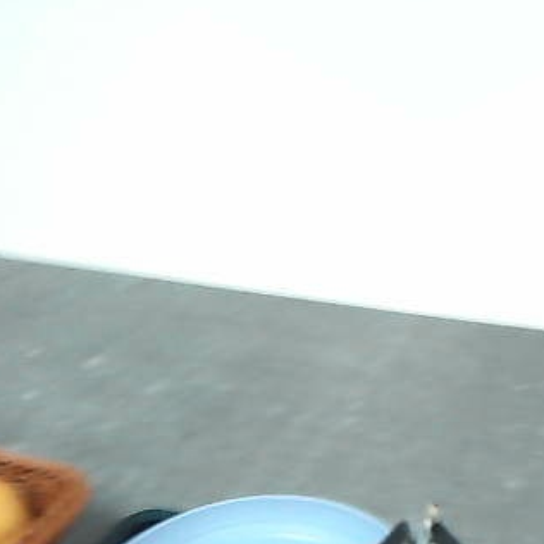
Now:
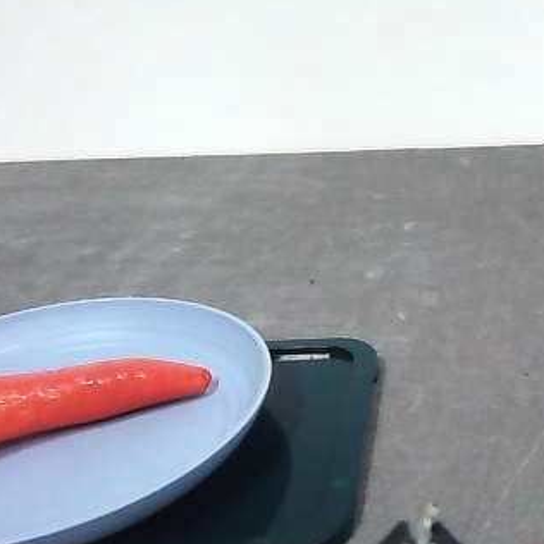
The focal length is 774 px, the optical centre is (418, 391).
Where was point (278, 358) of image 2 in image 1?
out of view
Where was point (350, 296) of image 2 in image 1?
[492, 508]
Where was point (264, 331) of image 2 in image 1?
hidden
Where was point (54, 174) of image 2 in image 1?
[245, 309]
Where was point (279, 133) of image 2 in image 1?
[439, 300]
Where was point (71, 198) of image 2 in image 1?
[260, 342]
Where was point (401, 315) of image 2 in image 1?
[536, 541]
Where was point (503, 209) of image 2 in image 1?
out of view
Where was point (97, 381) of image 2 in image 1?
out of view
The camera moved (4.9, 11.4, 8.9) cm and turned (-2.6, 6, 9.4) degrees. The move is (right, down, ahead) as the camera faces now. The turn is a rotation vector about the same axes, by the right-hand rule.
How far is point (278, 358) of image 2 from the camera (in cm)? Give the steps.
Match in image 1: out of view, so can't triangulate
Depth by eye ≈ 41.3 cm
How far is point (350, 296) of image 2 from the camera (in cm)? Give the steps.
Match in image 1: (492, 508)
Lens distortion: small
Without the rotation = (492, 508) rotated by (2.6, -6, -9.4) degrees = (426, 465)
Parallax in y = 465 − 296 = 169 px
Pixels from centre = 465 − 391 = 74 px
Depth = (focal length × move down − pixels from centre × move ahead) / parallax = (774 × 11.4 − 74 × 8.9) / 169 = (8823.6 − 658.6) / 169 = 8165 / 169 = 48.3 cm
